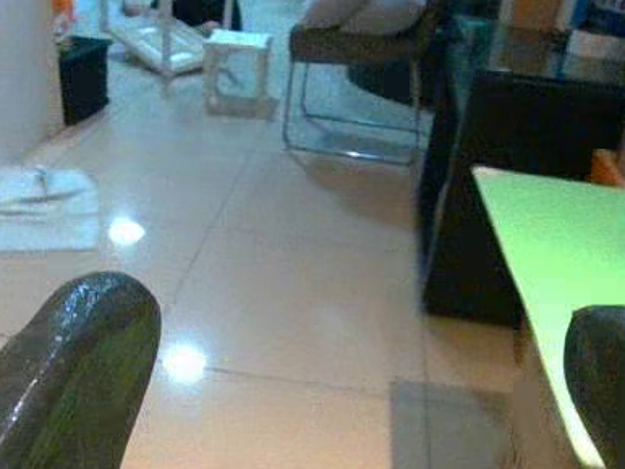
Query: which is nearer, point (501, 204) or point (596, 393)
Result: point (596, 393)
Query: Find the depth of point (34, 418).
Result: 6.6cm
Query: What distance is point (55, 461) from the camera at?
Result: 6.7cm
Query: please estimate depth for point (154, 317)
Result: 10.0cm
